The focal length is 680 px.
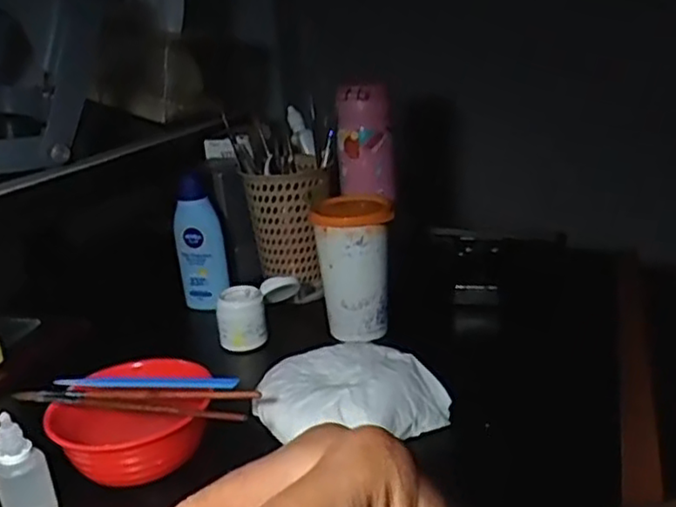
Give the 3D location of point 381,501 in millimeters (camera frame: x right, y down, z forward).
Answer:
(12, 66, 181)

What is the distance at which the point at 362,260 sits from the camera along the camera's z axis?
598 mm

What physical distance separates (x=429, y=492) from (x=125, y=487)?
0.319 meters

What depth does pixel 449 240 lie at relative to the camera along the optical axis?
0.752 m

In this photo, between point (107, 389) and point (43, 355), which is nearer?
point (107, 389)

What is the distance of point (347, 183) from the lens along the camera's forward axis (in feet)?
2.370

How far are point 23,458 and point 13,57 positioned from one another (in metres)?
0.407

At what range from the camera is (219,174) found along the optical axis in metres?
0.736

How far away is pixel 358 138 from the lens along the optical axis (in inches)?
27.21

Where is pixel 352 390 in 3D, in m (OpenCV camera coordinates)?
(0.010, 0.096, 0.471)

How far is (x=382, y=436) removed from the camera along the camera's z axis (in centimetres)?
19.1

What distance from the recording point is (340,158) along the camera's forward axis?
2.346ft

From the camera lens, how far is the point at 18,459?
0.422 metres

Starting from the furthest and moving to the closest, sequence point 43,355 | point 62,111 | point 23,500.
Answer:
point 43,355, point 62,111, point 23,500

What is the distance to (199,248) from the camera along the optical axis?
71.2 centimetres

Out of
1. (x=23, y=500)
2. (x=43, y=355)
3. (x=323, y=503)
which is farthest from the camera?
(x=43, y=355)

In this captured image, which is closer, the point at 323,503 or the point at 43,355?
the point at 323,503

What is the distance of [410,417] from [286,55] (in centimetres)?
82.3

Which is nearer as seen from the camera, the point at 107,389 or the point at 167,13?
the point at 107,389

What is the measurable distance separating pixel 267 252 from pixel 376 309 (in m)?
0.152

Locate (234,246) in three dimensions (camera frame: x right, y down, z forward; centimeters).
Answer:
(-11.6, -0.7, 76.2)

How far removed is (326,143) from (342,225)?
0.154 m

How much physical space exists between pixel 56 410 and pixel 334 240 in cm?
25.7
